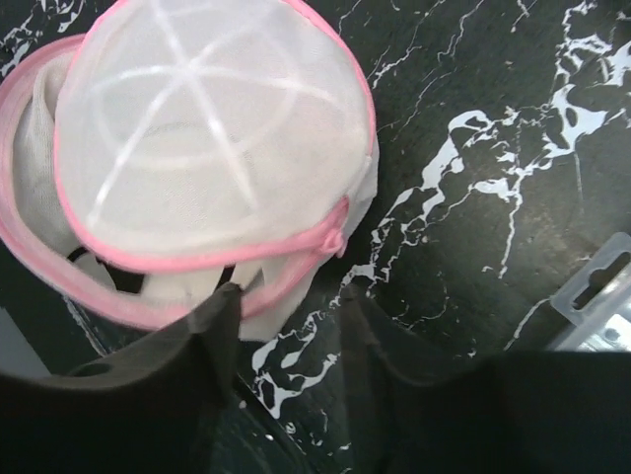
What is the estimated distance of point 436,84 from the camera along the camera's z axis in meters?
0.241

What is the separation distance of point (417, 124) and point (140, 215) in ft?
0.522

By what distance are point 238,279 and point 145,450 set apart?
0.100 m

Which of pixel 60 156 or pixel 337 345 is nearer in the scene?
pixel 60 156

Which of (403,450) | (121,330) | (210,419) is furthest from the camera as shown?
(121,330)

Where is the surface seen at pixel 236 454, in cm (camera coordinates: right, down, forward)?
(-5.2, 14.3, 27.7)

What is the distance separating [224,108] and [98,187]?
58 millimetres

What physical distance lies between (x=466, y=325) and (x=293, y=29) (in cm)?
17.1

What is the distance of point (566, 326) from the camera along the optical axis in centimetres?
21.6

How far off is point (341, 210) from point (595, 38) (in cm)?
16.7

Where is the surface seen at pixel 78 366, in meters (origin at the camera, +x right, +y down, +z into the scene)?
(-0.181, 0.099, 0.321)

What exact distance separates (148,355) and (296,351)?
0.625 feet

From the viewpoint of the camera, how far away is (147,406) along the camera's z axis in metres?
0.065

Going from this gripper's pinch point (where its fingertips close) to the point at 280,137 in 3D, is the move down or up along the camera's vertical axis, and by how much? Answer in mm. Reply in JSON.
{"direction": "up", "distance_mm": 56}

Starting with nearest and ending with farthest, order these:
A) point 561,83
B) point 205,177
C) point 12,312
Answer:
point 205,177, point 561,83, point 12,312

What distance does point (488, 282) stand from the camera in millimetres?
228

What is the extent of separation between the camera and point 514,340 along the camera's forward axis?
22.3cm

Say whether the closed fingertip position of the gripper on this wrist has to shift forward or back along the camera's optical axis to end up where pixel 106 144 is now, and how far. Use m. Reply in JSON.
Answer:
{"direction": "forward", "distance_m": 0.019}

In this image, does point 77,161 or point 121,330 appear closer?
point 77,161

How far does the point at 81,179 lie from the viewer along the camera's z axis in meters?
0.169

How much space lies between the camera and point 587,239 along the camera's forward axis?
0.701 ft

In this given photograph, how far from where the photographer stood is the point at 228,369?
0.431 ft

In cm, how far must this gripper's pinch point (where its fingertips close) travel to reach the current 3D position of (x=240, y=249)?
2.3

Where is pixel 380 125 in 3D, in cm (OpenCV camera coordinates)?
(3.8, -6.5, 25.1)

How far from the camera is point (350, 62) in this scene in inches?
7.21

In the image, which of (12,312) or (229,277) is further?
(12,312)

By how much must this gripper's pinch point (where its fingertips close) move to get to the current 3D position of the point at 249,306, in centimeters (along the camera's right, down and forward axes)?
(-1.6, 0.8, 1.6)
